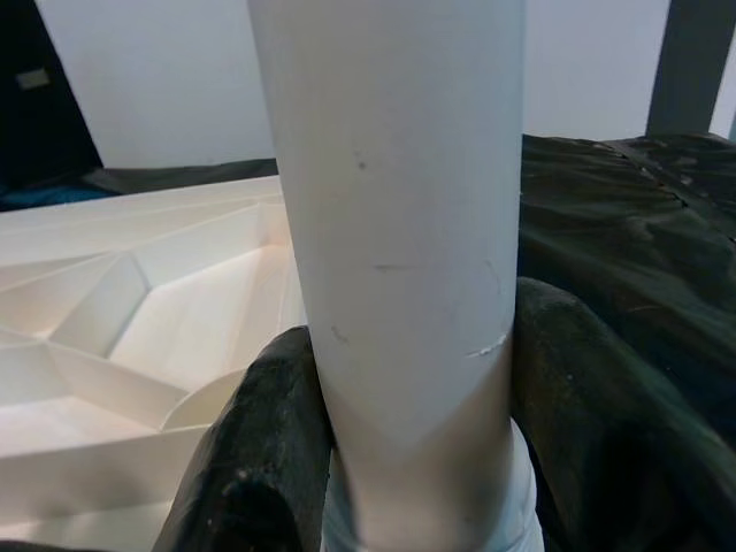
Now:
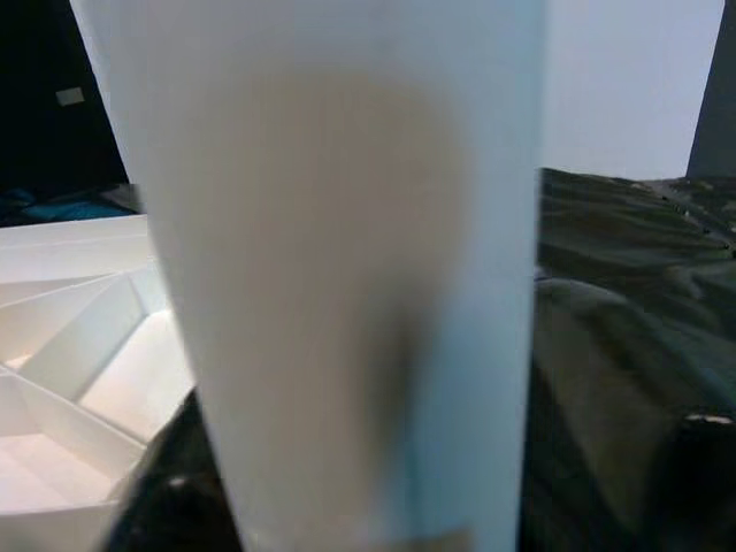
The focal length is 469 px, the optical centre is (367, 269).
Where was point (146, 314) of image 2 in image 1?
[150, 288]
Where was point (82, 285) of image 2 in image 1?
[89, 262]
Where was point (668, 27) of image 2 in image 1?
out of view
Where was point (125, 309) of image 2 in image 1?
[133, 282]
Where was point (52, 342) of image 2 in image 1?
[72, 313]
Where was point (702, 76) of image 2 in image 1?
[657, 38]
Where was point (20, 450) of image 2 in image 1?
[59, 408]
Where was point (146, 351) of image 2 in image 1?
[159, 318]
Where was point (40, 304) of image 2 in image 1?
[52, 281]
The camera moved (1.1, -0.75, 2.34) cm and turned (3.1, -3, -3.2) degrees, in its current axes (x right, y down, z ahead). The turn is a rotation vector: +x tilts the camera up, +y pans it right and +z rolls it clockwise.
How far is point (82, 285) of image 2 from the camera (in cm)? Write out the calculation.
In image 1: (89, 262)
Lens distortion: small
Corrected for the turn = (89, 262) rotated by (-3.1, 3, 3.2) degrees = (121, 273)
Shift in x = 121 − 82 = 39 px
Pixels from centre = 121 − 367 = -246 px
Depth = (focal length × move right − pixels from centre × move ahead) ÷ shift = (469 × 1.1 − (-246) × 2.34) ÷ 39 = (515.9 − (-575.64)) ÷ 39 = 1091.54 ÷ 39 = 28.0 cm
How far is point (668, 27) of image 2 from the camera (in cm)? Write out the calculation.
In image 1: out of view, so can't triangulate
Depth by eye ≈ 46.7 cm
